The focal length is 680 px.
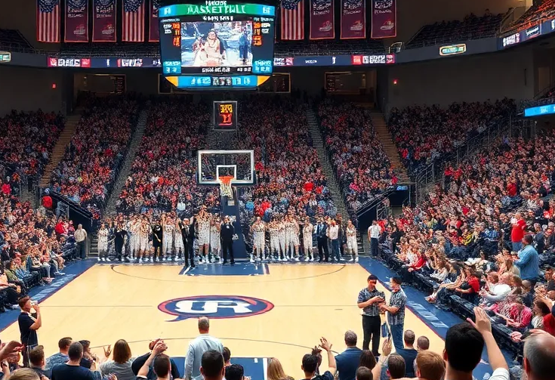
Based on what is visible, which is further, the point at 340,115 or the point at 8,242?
the point at 340,115

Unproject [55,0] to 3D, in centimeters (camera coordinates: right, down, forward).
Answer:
(-1020, -871, 3010)

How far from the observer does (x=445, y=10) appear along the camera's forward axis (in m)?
37.2

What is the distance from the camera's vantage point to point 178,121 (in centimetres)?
3577

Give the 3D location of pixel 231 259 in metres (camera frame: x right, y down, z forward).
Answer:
(-1.69, 2.51, 24.67)

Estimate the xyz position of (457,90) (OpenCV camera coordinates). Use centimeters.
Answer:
(965, -538, 3716)

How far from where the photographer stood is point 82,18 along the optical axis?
30.4 m

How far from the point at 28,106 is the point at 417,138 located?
69.4 feet

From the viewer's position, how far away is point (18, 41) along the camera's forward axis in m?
35.4

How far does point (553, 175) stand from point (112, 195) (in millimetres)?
18273

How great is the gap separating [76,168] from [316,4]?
13.5m

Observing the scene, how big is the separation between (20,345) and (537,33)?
27341mm

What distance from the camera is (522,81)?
3473cm

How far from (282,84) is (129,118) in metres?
9.49

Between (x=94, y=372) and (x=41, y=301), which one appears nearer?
(x=94, y=372)

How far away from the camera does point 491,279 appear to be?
46.0ft

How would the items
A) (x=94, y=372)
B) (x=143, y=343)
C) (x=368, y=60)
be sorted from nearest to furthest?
(x=94, y=372)
(x=143, y=343)
(x=368, y=60)

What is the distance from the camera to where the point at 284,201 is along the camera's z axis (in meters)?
28.5

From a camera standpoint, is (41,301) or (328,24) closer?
(41,301)

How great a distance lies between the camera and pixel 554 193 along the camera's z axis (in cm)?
2186

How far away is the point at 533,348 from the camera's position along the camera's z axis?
11.5 ft

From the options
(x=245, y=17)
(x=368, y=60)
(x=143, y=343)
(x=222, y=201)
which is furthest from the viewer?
(x=368, y=60)

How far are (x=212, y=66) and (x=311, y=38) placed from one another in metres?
10.0
